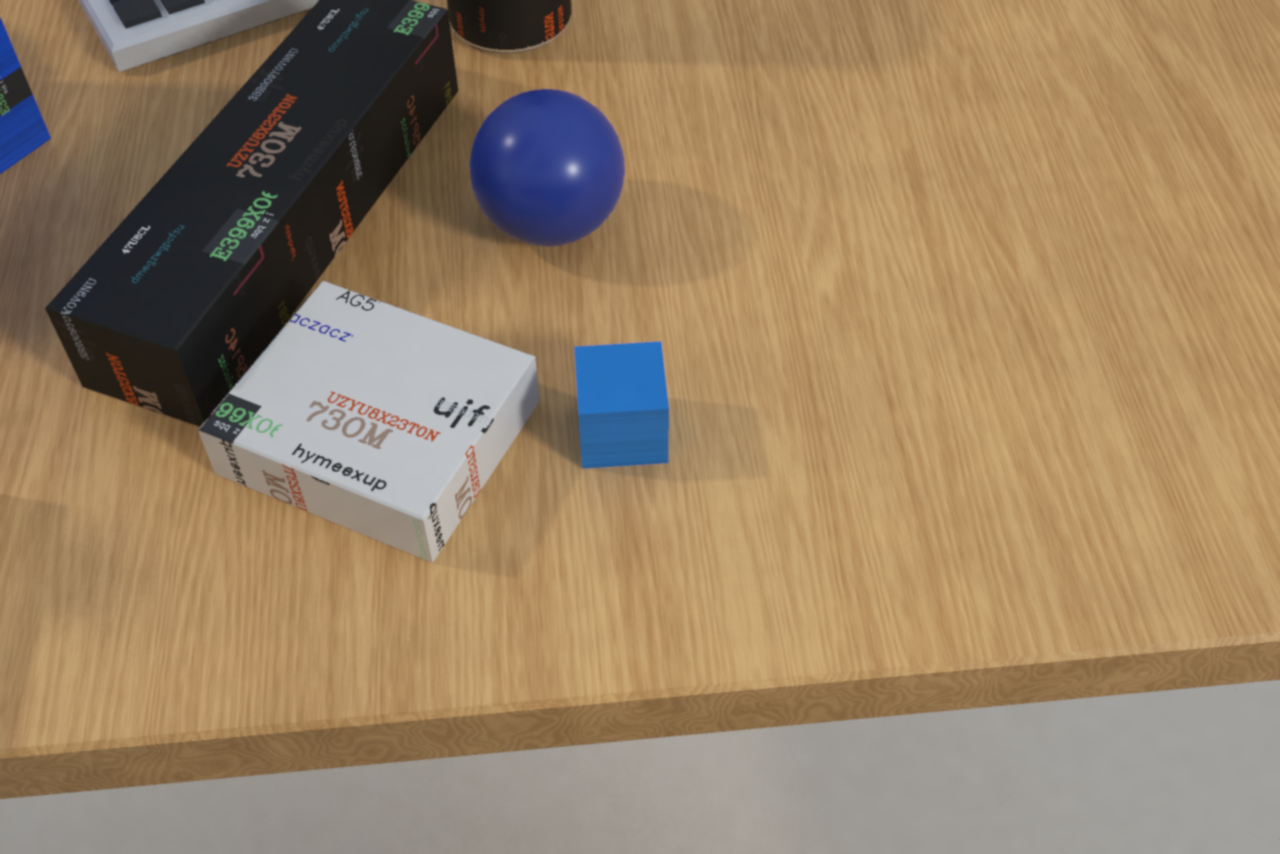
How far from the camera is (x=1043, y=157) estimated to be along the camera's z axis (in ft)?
1.90

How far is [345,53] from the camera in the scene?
55.5 cm

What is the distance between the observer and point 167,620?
0.45 metres

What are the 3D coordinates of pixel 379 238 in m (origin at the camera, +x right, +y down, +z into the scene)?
(-0.099, -0.071, 0.552)

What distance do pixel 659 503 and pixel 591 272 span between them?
4.25 inches

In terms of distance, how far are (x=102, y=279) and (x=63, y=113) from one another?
0.15 meters

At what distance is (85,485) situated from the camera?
48.1 centimetres

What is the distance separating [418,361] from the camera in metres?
0.48

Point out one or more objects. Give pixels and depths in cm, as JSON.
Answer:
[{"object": "ball", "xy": [547, 167], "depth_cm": 50.6}]

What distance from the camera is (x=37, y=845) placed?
1.39 meters

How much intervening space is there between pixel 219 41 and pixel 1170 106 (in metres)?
0.40

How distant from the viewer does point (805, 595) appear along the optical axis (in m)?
0.45

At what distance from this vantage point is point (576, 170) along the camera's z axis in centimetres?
50.8

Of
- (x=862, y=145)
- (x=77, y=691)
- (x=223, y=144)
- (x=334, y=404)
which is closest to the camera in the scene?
(x=77, y=691)

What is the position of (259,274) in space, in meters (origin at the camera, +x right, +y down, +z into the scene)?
(-0.130, -0.052, 0.497)

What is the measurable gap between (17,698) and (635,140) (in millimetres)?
309

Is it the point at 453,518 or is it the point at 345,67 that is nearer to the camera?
the point at 453,518

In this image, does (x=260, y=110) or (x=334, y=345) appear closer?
(x=334, y=345)
